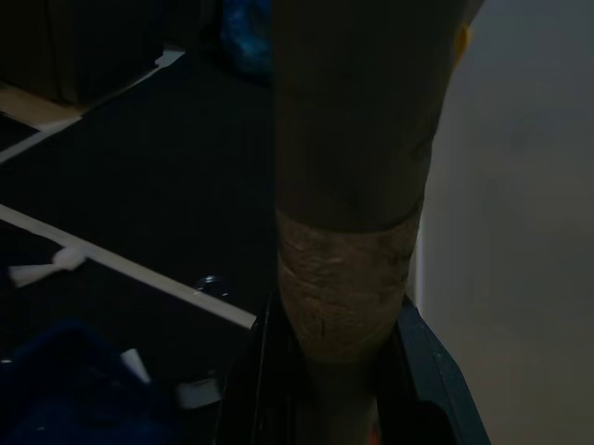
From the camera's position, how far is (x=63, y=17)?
0.96 meters

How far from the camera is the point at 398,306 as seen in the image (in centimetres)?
7.0

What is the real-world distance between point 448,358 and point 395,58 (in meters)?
0.05

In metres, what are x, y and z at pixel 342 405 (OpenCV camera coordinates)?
(0.009, 0.039, 0.080)

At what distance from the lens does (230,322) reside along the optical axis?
81.0 centimetres

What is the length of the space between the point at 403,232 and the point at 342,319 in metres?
0.02

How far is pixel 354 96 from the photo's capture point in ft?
0.21

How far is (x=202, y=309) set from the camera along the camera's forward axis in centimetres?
81.2

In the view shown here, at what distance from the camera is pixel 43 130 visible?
104.3cm

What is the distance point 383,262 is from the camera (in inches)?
2.42

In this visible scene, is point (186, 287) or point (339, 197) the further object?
point (186, 287)

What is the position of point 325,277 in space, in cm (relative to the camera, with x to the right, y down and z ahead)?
(0.5, 0.9, 6.2)

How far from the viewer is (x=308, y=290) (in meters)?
0.06

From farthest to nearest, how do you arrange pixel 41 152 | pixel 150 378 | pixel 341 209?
pixel 41 152 → pixel 150 378 → pixel 341 209

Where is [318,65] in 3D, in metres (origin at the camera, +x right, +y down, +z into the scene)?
(0.004, -0.027, 0.065)

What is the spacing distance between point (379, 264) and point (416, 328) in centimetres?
2.0

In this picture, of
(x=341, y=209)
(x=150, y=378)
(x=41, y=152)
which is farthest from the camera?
(x=41, y=152)

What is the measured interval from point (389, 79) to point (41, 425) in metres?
0.77

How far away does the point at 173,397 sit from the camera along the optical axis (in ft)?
2.22

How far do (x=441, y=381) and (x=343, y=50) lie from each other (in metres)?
0.06

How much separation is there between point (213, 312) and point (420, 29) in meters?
0.81

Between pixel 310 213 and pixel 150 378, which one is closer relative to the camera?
pixel 310 213

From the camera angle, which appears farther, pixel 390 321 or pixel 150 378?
pixel 150 378
